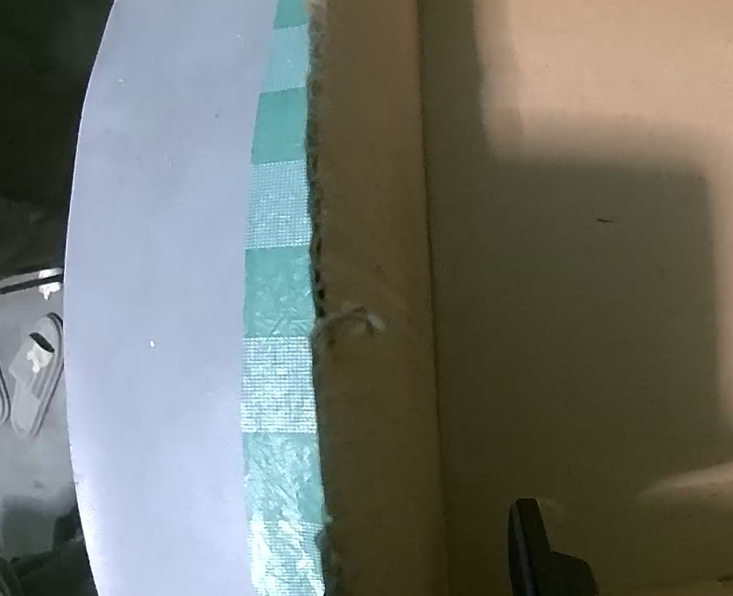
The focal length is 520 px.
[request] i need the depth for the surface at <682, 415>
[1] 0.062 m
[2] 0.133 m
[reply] [2] 0.133 m
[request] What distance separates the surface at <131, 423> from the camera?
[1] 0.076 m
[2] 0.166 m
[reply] [2] 0.166 m
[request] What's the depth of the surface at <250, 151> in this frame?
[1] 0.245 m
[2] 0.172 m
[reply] [2] 0.172 m
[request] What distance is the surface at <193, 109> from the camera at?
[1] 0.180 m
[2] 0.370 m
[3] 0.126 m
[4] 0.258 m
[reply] [1] 0.180 m
